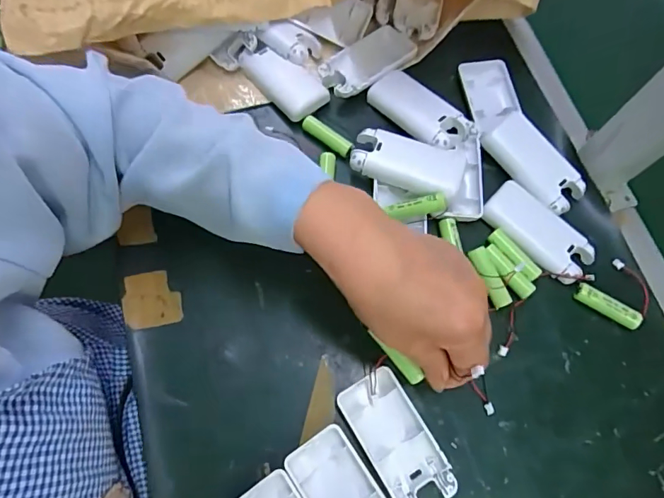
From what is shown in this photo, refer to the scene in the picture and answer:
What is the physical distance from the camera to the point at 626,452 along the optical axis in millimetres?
323

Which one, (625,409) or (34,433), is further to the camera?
(625,409)

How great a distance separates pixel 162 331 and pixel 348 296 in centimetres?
16.7

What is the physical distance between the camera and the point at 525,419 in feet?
1.073

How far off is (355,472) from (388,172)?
0.752ft

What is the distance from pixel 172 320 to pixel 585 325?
32.5 centimetres

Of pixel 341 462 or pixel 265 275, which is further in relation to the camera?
pixel 265 275

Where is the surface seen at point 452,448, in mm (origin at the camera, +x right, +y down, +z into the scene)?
(86, 144, 319)

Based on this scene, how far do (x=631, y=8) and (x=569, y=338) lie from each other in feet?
1.281

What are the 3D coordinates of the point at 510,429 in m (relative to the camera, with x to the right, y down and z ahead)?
(0.131, 0.132, 0.324)

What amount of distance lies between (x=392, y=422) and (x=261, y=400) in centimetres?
9.7

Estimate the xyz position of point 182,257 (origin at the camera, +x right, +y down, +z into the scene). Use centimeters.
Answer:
(-12.3, 0.7, 36.4)

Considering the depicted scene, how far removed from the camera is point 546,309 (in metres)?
0.353

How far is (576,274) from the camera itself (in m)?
0.356

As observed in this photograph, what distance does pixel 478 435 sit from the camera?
32.3cm

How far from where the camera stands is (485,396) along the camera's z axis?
1.081 feet

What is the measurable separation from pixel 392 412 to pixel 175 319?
180 millimetres

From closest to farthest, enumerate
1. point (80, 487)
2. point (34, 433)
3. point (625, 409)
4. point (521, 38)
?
point (34, 433) → point (80, 487) → point (625, 409) → point (521, 38)

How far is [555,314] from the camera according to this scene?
0.354 m

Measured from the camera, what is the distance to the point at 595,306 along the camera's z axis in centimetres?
35.1

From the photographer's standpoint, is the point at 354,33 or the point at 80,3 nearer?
the point at 80,3

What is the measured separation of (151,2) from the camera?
0.335 metres

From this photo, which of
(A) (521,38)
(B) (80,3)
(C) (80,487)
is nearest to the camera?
(C) (80,487)
